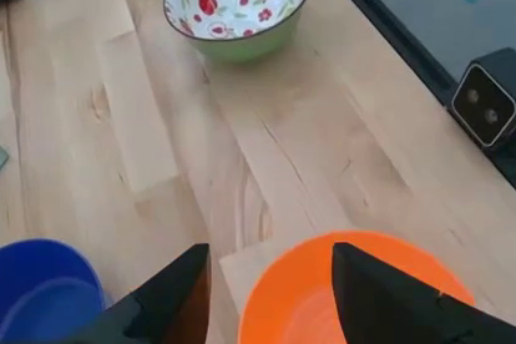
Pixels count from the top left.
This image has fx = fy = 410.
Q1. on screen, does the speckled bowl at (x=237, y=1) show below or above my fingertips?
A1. above

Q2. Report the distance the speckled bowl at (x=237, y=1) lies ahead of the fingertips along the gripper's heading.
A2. around 0.310 m

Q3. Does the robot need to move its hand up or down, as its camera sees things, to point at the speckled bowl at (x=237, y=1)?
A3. up

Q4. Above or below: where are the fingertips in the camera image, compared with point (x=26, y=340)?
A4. above

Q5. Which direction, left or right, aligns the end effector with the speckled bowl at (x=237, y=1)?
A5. left

